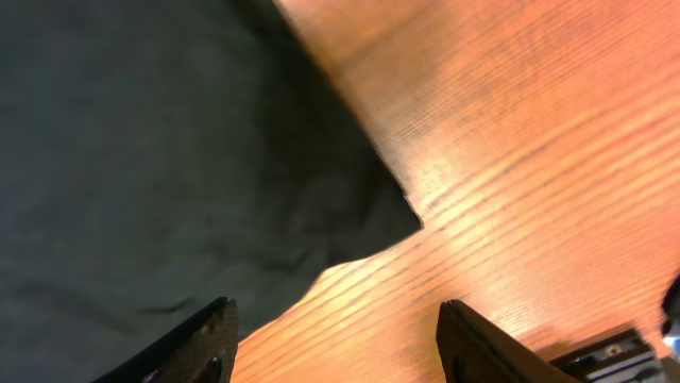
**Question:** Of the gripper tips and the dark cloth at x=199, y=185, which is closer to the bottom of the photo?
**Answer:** The gripper tips

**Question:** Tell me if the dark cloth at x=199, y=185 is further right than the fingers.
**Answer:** No

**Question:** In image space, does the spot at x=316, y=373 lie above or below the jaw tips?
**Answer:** Below

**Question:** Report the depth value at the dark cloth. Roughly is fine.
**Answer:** 19 cm

